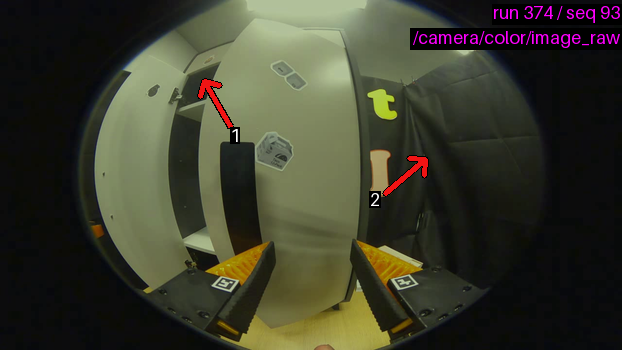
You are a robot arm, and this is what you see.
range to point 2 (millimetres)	862
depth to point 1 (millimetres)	364
